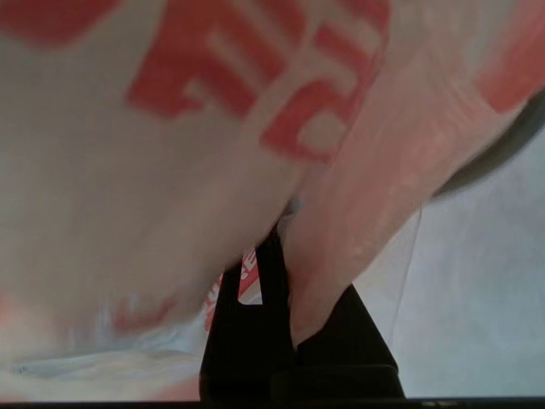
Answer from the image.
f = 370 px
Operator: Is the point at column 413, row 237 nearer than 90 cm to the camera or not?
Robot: yes
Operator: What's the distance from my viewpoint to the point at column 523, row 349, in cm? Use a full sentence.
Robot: The distance from the camera to the point at column 523, row 349 is 51.7 cm.
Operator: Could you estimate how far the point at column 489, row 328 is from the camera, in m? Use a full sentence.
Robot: From the viewpoint of this photo, the point at column 489, row 328 is 0.509 m away.
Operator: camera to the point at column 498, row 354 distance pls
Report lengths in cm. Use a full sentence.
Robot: In camera coordinates, the point at column 498, row 354 has a depth of 52.0 cm.
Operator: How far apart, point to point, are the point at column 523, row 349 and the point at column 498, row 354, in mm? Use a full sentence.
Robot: The estimated distance from the point at column 498, row 354 to the point at column 523, row 349 is 32 mm.
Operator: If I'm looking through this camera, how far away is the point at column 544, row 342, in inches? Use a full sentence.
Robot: The point at column 544, row 342 is at a depth of 20.1 in.
